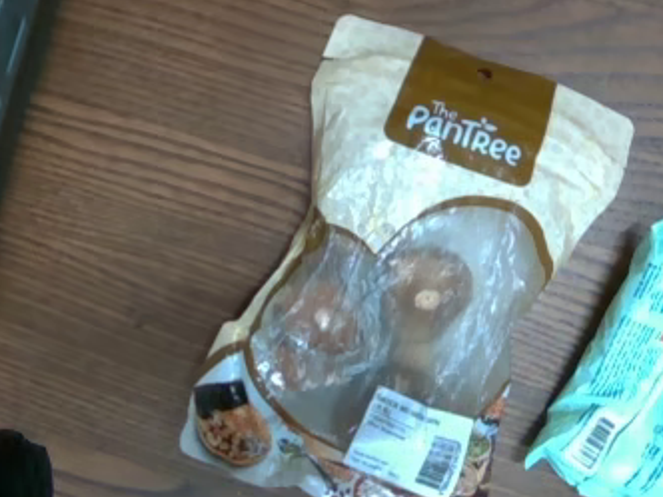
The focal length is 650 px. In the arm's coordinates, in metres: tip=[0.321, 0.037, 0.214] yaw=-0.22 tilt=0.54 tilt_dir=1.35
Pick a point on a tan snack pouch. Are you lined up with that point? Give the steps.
Tan snack pouch: at (346, 400)
Spot straight below the gripper: (349, 353)
Offset right in the image ≈ -0.001 m
Offset up in the image ≈ -0.020 m
Image right, in the arm's axes = (cos(yaw), sin(yaw)) = (cos(-0.22), sin(-0.22)) = (0.976, -0.218)
Image up, in the arm's axes = (-sin(yaw), cos(yaw)) = (0.218, 0.976)
Move = offset right × image right + offset up × image up = -0.001 × (0.976, -0.218) + (-0.020) × (0.218, 0.976) = (-0.005, -0.019) m
New position = tip + move = (0.321, 0.037) + (-0.005, -0.019) = (0.316, 0.018) m
Distance to move = √((-0.005)² + (-0.019)²) = 0.01965 m
Lined up (within 0.02 m)? 0.01965 < 0.02, so yes
